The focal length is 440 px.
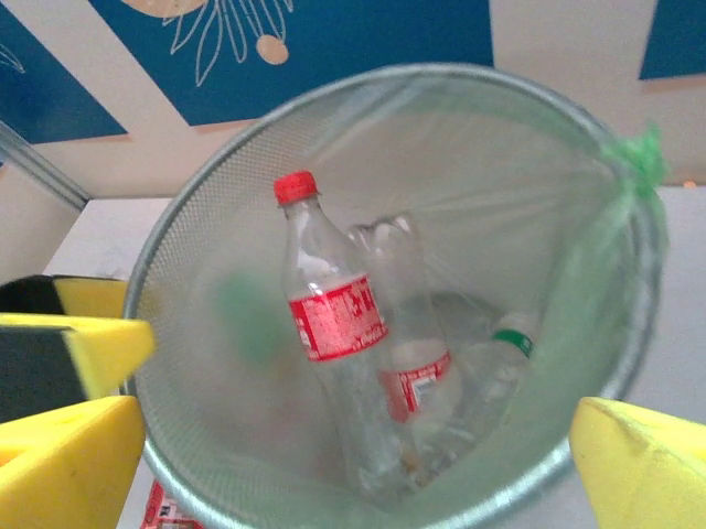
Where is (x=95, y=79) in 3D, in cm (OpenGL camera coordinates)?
(-34.3, 24.8, -57.6)

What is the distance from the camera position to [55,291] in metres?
0.263

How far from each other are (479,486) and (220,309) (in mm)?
188

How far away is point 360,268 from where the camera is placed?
30.4cm

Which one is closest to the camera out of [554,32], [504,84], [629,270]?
[629,270]

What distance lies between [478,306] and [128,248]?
59.1 centimetres

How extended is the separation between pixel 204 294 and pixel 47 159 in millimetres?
730

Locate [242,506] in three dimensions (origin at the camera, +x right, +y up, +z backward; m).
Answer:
(-0.043, -0.097, -0.172)

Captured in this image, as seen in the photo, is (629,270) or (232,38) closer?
(629,270)

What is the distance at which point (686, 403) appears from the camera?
0.360 metres

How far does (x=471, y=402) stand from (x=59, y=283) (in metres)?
0.293

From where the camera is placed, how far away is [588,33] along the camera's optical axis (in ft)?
1.209

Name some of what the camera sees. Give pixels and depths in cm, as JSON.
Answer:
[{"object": "red-capped bottle", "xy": [330, 320], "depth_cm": 28.7}]

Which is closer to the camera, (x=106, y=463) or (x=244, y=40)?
(x=106, y=463)

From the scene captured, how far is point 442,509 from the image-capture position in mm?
149

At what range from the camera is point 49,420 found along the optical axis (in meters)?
0.079

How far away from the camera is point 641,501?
0.072m

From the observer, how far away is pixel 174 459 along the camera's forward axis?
0.186m
